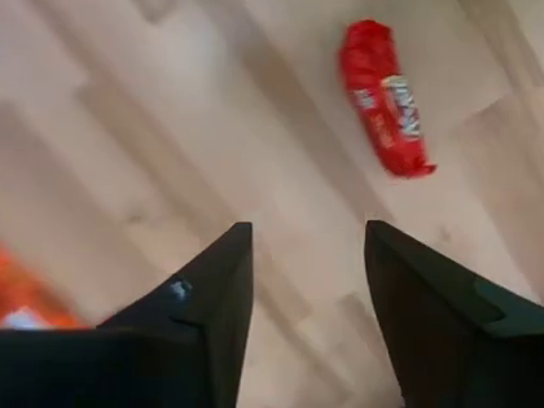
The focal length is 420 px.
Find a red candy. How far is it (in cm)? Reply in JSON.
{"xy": [376, 83], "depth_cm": 19.1}
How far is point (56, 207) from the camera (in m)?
0.241
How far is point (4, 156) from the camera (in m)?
0.232
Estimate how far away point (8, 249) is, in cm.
25.2
